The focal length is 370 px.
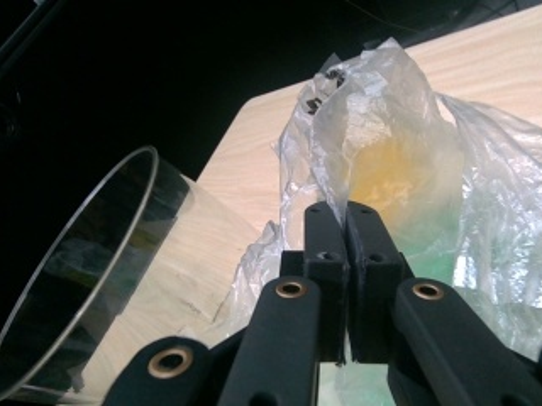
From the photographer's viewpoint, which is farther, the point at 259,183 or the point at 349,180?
the point at 259,183

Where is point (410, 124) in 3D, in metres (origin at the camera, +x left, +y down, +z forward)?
(-0.053, -0.030, 0.134)

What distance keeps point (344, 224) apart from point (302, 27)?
1450 mm

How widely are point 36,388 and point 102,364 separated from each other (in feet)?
0.093

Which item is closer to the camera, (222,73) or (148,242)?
(148,242)

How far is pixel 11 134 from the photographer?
919 millimetres

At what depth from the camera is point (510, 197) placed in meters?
0.125

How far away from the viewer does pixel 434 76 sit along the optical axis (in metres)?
0.315

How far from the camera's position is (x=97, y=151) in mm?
1028

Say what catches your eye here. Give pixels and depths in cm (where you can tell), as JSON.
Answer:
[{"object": "container", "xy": [87, 279]}, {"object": "bag", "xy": [417, 170], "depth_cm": 14.3}]

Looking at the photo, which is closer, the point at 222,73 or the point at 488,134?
the point at 488,134

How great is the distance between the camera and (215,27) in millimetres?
1169

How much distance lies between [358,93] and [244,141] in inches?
16.78

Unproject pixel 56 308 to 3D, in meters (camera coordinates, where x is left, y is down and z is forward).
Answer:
(0.153, 0.076, 0.276)

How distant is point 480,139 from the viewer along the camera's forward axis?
0.457 feet

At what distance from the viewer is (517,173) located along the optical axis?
0.127 m

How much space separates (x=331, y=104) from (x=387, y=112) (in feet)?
0.067

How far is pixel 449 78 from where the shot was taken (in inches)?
11.76
